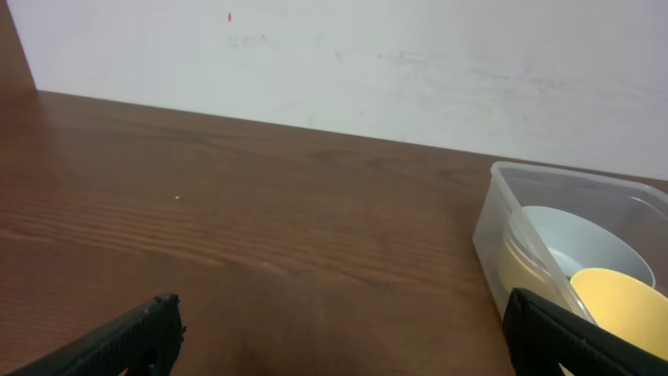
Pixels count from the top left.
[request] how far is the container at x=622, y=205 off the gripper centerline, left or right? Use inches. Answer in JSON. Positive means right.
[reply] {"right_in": 12.6}
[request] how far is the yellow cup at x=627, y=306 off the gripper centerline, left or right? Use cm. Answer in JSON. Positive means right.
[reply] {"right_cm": 20.7}
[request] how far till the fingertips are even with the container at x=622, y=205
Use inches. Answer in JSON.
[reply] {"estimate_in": 10.2}
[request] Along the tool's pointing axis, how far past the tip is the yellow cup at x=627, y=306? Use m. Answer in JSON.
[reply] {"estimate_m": 0.107}
